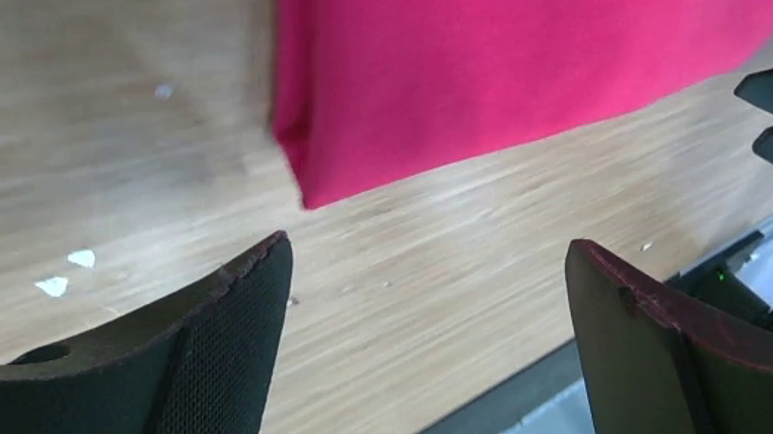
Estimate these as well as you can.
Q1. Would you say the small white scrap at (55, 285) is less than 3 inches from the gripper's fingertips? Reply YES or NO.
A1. NO

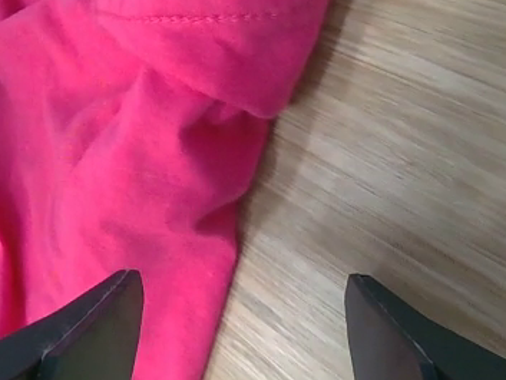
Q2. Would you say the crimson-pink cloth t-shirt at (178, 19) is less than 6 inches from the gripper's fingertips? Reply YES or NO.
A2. YES

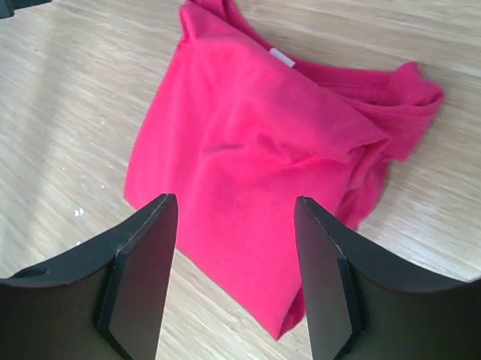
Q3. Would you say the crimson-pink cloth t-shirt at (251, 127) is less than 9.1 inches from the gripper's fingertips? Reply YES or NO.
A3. YES

